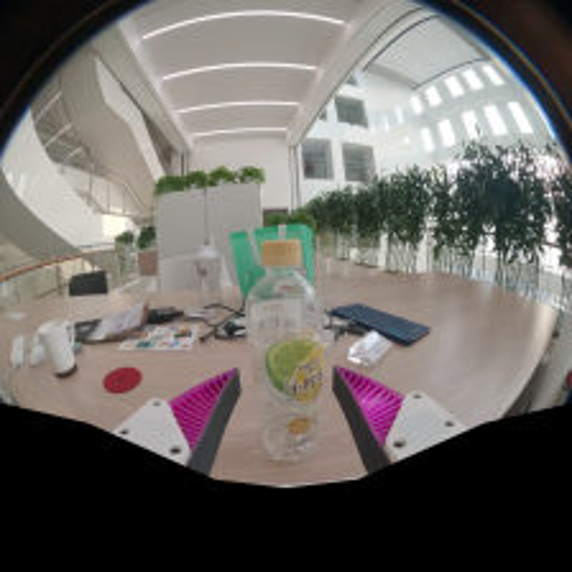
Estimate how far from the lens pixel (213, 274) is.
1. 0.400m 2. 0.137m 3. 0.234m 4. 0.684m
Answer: 4
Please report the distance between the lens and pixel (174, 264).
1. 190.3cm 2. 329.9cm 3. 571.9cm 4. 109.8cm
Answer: 4
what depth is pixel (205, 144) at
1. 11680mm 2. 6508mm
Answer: 2
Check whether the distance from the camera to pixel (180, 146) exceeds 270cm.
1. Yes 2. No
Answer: 1
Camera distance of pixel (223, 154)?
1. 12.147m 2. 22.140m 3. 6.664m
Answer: 3
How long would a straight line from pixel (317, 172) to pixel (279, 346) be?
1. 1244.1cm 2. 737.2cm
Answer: 2
